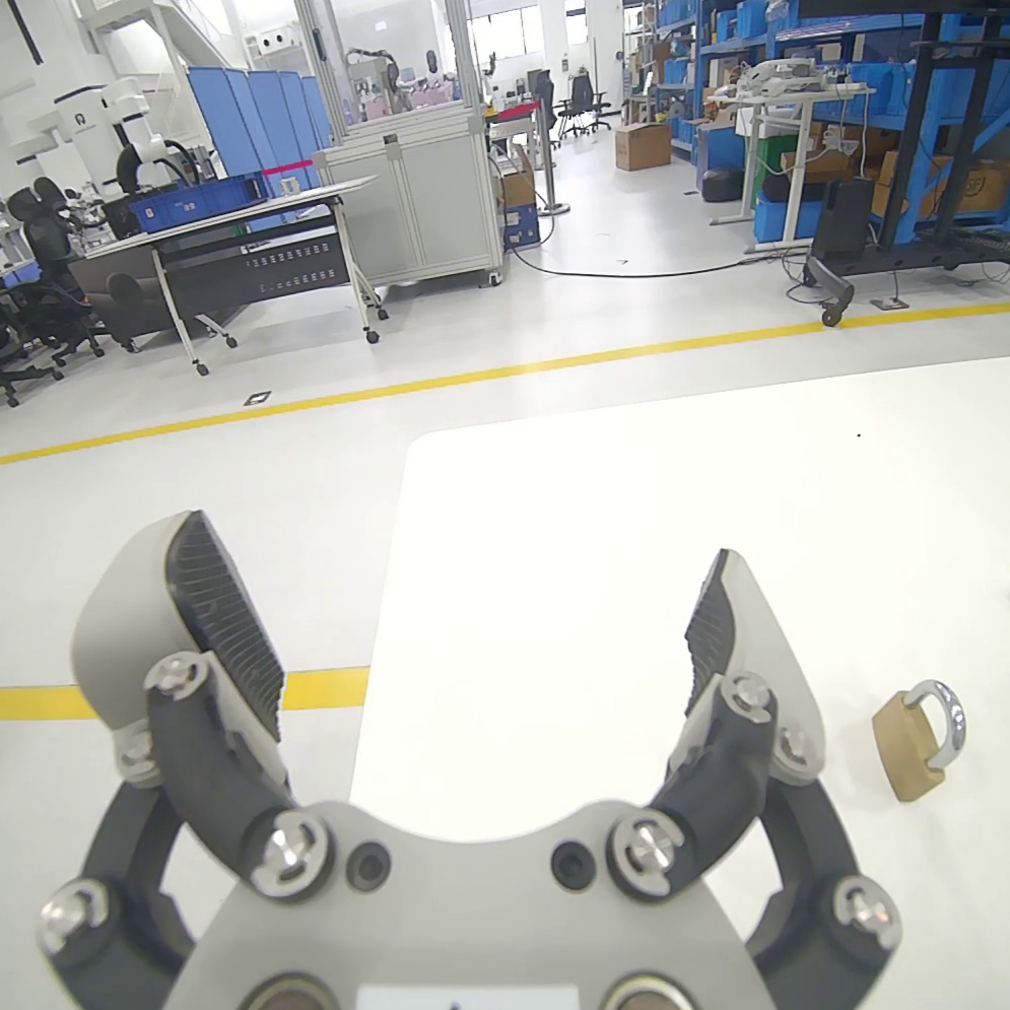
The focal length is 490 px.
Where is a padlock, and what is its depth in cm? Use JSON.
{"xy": [915, 763], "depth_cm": 21.7}
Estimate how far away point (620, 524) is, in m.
0.386
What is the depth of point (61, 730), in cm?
122.0
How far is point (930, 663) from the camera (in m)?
0.269
